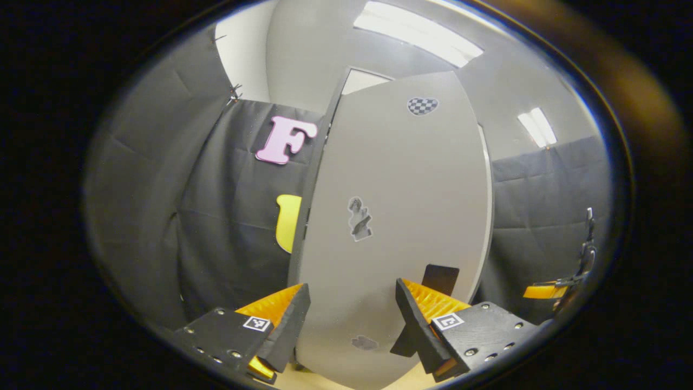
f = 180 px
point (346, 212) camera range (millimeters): 252
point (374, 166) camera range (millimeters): 240
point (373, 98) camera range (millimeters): 281
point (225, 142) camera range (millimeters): 782
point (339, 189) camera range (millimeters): 274
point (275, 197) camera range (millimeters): 863
